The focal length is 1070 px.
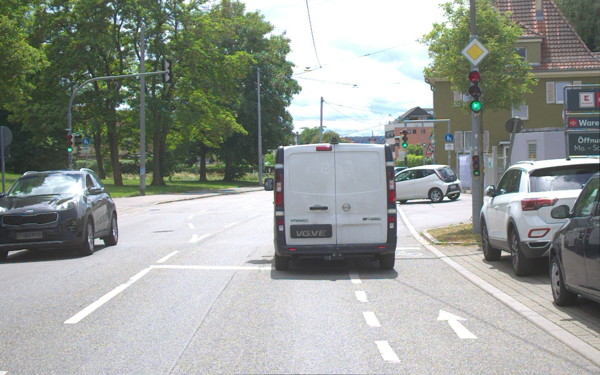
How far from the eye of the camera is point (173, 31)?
75212mm

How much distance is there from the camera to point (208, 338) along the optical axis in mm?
9714

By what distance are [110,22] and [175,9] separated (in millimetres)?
5861

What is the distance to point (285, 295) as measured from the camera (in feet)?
43.3

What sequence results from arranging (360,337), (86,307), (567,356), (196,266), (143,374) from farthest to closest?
(196,266)
(86,307)
(360,337)
(567,356)
(143,374)

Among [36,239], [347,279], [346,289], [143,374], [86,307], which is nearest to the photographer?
[143,374]

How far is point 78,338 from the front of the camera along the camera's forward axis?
9655 millimetres

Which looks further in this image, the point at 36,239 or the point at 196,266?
the point at 36,239

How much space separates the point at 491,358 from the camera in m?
8.77

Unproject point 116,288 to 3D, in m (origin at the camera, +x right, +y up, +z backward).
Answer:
(-2.33, -1.34, -13.74)

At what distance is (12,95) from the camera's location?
2443cm

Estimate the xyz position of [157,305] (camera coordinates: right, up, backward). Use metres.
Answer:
(-1.60, -1.37, -12.15)

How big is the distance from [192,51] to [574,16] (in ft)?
81.1

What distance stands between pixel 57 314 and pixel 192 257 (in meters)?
7.41

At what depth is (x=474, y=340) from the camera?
9767 millimetres

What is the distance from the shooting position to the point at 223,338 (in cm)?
973

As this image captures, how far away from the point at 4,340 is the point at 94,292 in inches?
145

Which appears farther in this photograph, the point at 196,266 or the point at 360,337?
the point at 196,266

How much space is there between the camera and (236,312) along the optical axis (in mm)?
11560

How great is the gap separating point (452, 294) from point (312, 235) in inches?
116

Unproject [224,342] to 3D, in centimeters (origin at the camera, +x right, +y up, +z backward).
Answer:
(-65, -140, -951)

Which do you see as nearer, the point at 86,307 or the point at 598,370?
the point at 598,370

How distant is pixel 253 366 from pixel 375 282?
645cm
